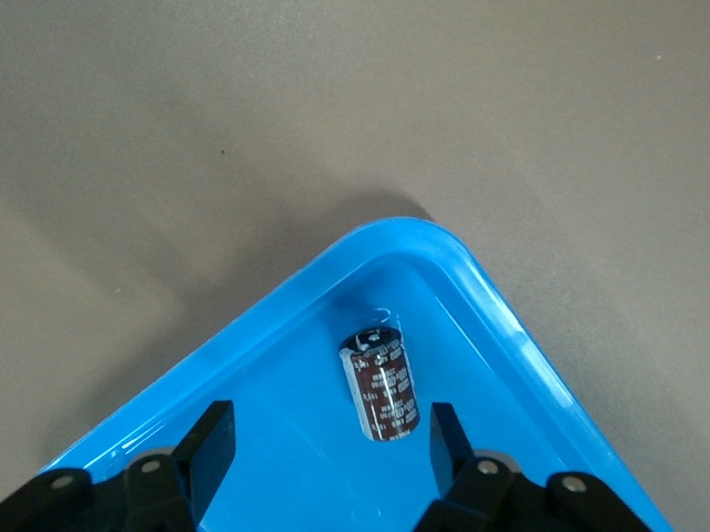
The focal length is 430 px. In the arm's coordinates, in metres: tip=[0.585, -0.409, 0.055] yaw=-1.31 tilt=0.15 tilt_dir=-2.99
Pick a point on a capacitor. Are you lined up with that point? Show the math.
Capacitor: pixel (373, 355)
Going straight down, the gripper lands at: (340, 363)
Error right in the picture ≈ 0.017 m
Error up in the picture ≈ 0.018 m
Picture right, in the arm's axes = (cos(yaw), sin(yaw)) = (cos(-1.31), sin(-1.31)) = (0.258, -0.966)
Picture up, in the arm's axes = (-sin(yaw), cos(yaw)) = (0.966, 0.258)
Move = error right × picture right + error up × picture up = 0.017 × (0.258, -0.966) + 0.018 × (0.966, 0.258) = (0.022, -0.012) m
New position = tip + move = (0.585, -0.409) + (0.022, -0.012) = (0.607, -0.421) m
Length of the move = √(0.022² + (-0.012)²) = 0.025 m
Lined up (within 0.02 m)? 0.025 ≥ 0.02, so no
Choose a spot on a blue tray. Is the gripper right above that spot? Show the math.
Blue tray: pixel (306, 471)
Going straight down, the gripper lands at: (340, 363)
Error right in the picture ≈ -0.021 m
Error up in the picture ≈ -0.067 m
Picture right, in the arm's axes = (cos(yaw), sin(yaw)) = (cos(-1.31), sin(-1.31)) = (0.258, -0.966)
Picture up, in the arm's axes = (-sin(yaw), cos(yaw)) = (0.966, 0.258)
Move = error right × picture right + error up × picture up = -0.021 × (0.258, -0.966) + (-0.067) × (0.966, 0.258) = (-0.070, 0.003) m
New position = tip + move = (0.585, -0.409) + (-0.070, 0.003) = (0.515, -0.406) m
Length of the move = √((-0.070)² + 0.003²) = 0.070 m
Lined up (within 0.02 m)? 0.070 ≥ 0.02, so no
